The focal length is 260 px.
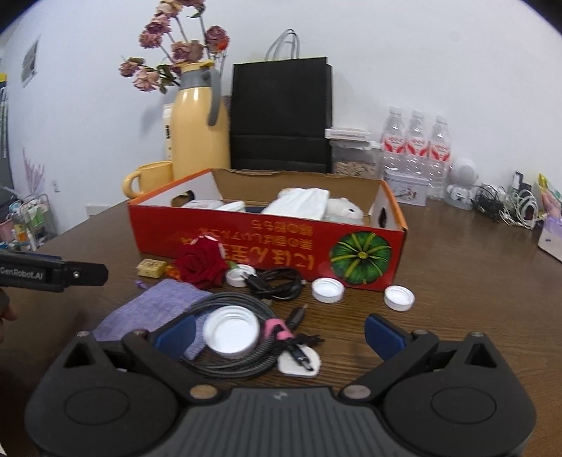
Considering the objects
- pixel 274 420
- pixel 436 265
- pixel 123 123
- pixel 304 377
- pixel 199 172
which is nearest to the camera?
pixel 274 420

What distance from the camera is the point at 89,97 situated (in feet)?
2.683

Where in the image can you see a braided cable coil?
(239,361)

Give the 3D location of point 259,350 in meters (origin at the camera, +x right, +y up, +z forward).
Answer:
(-0.015, -0.067, 0.172)

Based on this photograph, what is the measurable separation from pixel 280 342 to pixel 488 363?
13.5 cm

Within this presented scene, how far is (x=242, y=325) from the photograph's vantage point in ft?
0.621

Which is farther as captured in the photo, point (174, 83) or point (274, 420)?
point (174, 83)

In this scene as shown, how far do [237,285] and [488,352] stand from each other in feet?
0.755

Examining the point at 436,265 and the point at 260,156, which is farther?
the point at 260,156

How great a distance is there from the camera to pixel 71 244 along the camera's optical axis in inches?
14.21

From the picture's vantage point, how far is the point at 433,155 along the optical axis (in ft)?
1.792

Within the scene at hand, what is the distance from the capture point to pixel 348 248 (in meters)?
0.243

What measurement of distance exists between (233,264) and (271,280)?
0.044 m

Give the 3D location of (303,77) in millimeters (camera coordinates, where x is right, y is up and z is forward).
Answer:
(52, 411, 511)

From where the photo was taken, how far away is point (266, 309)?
20.9cm

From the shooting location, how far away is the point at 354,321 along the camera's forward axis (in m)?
0.223

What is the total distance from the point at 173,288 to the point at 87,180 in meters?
1.260

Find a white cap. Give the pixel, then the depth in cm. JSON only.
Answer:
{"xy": [230, 331], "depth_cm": 18.8}

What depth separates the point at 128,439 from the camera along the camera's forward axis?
35 mm
